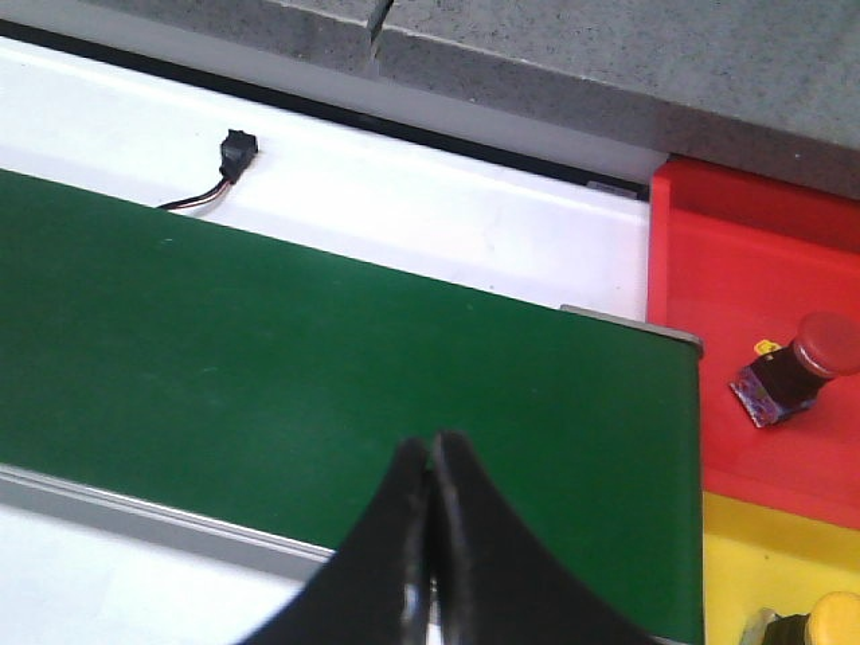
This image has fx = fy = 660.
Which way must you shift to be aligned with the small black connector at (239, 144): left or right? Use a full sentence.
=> In this image, the small black connector at (239, 144) sits on the gripper's left.
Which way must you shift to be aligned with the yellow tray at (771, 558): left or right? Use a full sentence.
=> In this image, the yellow tray at (771, 558) sits on the gripper's right.
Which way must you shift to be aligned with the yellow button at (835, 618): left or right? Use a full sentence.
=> In this image, the yellow button at (835, 618) sits on the gripper's right.
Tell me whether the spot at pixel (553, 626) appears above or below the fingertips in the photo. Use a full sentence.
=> In the photo, the spot at pixel (553, 626) is below the fingertips.
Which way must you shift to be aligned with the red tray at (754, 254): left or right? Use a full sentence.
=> In this image, the red tray at (754, 254) sits on the gripper's right.
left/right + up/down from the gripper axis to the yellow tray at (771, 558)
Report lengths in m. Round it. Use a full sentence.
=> To line the gripper up with the yellow tray at (771, 558) in its own frame, it should move 0.18 m to the right and 0.18 m down.
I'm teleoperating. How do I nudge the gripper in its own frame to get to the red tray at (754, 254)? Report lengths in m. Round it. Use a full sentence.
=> Measured from the fingertips in the end effector's frame, the red tray at (754, 254) lies 0.23 m to the right, 0.06 m down and 0.37 m forward.
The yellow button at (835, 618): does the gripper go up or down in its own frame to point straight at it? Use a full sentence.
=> In the gripper's own frame, pointing straight at the yellow button at (835, 618) requires the gripper to move down.
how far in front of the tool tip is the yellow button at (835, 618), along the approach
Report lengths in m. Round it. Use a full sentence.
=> The yellow button at (835, 618) lies ahead of the gripper tips, along the gripper axis, by 0.11 m.
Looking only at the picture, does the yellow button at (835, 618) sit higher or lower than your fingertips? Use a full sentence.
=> In the picture, the yellow button at (835, 618) appears lower than the fingertips.
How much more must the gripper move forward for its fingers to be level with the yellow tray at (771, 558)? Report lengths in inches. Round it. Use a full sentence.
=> In the gripper's forward direction, the gap from the tips to the yellow tray at (771, 558) measures 8 in.
